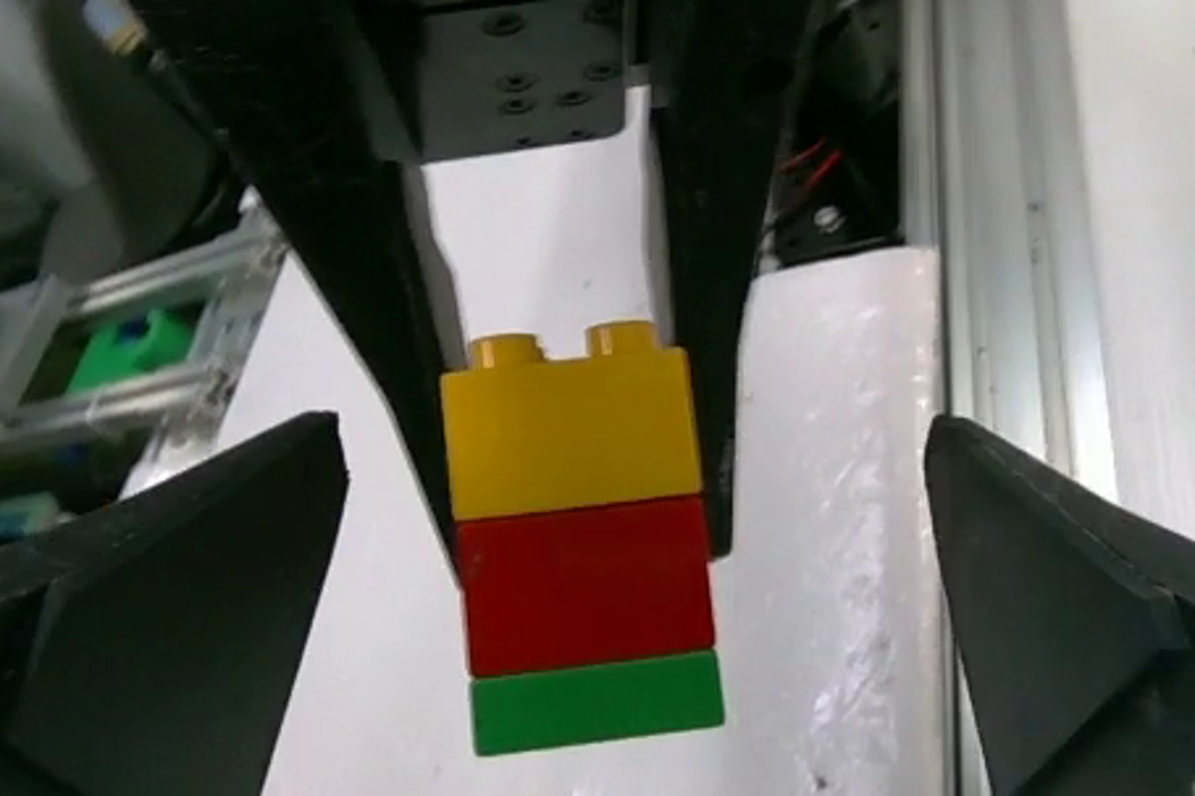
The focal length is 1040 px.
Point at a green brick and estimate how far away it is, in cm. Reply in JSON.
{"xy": [644, 694], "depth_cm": 12.8}
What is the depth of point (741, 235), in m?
0.146
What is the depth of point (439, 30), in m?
0.155
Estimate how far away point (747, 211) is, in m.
0.144
